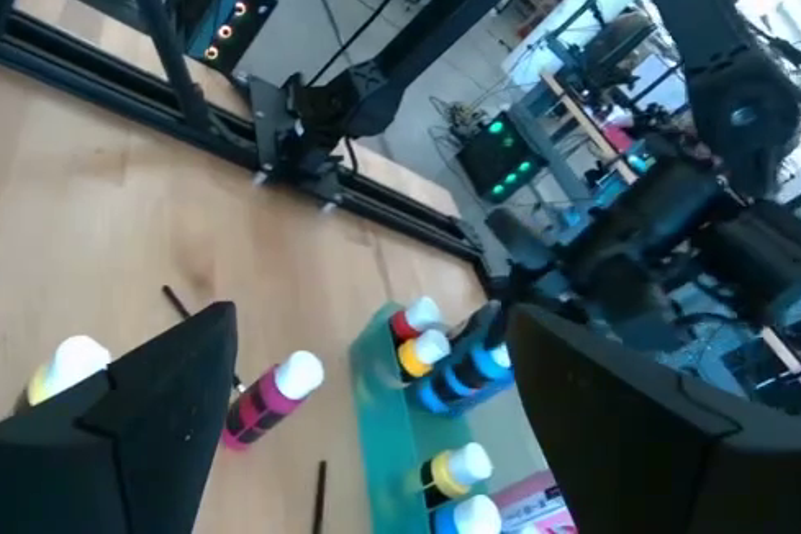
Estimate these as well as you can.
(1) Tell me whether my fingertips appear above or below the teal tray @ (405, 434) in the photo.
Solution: above
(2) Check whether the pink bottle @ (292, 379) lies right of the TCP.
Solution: no
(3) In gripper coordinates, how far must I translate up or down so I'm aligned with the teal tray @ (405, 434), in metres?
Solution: down 0.250 metres
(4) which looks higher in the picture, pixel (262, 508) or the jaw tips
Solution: the jaw tips
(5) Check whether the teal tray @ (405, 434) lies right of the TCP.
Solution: yes
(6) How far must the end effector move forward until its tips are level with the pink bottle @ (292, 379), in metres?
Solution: 0.201 metres
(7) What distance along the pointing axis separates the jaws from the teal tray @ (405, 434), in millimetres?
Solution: 253 millimetres
